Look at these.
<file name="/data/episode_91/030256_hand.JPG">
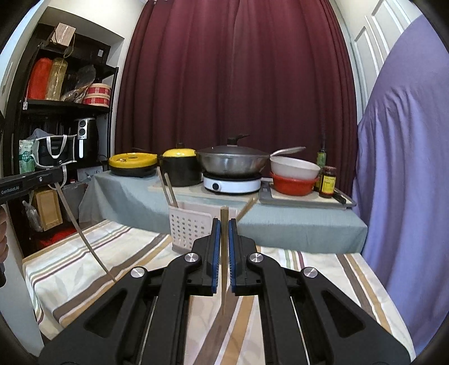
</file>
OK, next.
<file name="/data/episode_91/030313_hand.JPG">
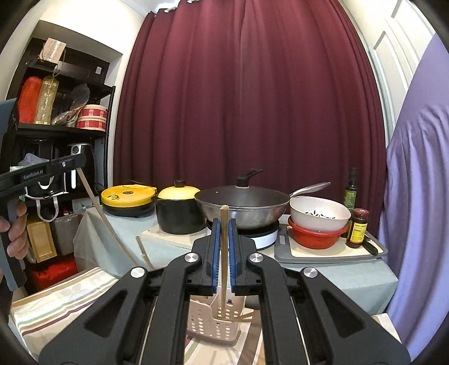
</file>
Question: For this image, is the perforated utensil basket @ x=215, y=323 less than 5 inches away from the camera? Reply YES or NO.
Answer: NO.

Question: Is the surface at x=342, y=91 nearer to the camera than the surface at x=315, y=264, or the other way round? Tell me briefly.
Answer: the surface at x=315, y=264

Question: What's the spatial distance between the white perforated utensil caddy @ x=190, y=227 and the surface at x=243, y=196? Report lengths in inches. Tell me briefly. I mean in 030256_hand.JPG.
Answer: roughly 11.7 inches

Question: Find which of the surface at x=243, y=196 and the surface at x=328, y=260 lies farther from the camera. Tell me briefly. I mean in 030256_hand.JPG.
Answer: I think the surface at x=243, y=196.

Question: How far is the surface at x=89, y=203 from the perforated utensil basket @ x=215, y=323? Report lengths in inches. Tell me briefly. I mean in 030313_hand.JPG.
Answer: Just about 42.3 inches.

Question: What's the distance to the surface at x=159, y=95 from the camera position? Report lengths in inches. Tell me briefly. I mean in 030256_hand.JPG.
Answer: Looks like 43.7 inches.

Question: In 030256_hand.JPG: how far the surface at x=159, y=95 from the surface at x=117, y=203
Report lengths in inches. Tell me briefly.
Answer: Approximately 32.9 inches.

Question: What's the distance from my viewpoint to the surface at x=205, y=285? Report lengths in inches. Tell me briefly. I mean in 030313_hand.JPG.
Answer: It's 2.6 inches away.

